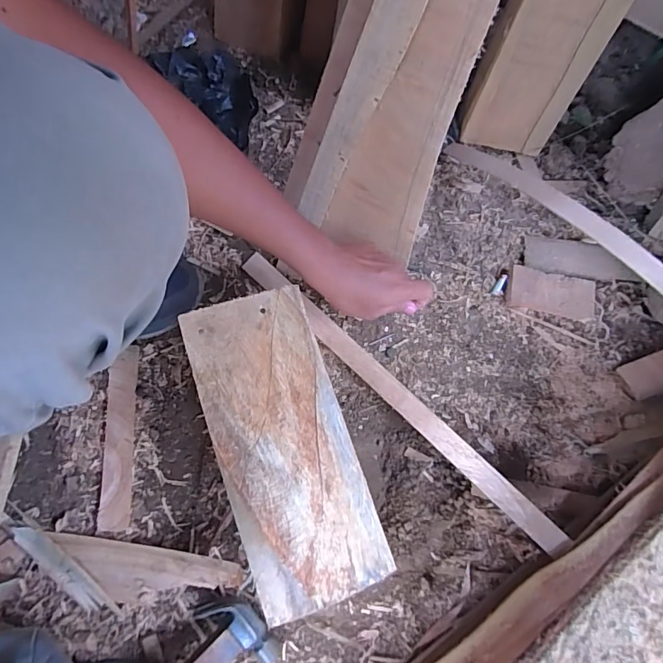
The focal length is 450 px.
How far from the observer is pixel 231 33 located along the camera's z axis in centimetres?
67.0

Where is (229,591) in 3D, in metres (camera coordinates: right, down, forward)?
(-0.111, 0.284, 0.490)

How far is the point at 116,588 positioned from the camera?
1.556 ft

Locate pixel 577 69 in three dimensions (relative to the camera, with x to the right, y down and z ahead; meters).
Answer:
(0.298, -0.317, 0.542)

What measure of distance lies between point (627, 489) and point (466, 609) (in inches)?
8.40

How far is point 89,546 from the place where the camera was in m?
0.483

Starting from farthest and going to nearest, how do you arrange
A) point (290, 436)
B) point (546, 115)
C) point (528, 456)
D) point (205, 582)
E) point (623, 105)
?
1. point (623, 105)
2. point (546, 115)
3. point (528, 456)
4. point (205, 582)
5. point (290, 436)

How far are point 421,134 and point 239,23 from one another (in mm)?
399

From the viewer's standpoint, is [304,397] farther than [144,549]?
No

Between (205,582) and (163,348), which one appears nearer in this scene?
(205,582)

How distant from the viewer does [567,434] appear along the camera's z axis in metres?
0.537

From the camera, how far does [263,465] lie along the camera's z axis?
1.281ft

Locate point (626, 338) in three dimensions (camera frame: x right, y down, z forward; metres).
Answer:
(0.380, 0.010, 0.578)

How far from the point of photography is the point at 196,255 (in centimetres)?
58.5

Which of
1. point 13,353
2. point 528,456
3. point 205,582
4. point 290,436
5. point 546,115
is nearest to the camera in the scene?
point 13,353

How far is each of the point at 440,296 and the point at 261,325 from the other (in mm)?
270

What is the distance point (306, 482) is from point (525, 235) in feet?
1.471

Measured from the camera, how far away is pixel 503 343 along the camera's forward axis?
1.883 ft

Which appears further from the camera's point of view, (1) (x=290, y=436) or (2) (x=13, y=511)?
(2) (x=13, y=511)

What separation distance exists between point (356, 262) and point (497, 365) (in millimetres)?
237

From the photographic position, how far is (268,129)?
639 mm

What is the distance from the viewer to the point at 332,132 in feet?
1.459

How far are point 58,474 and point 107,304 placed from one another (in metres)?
0.459
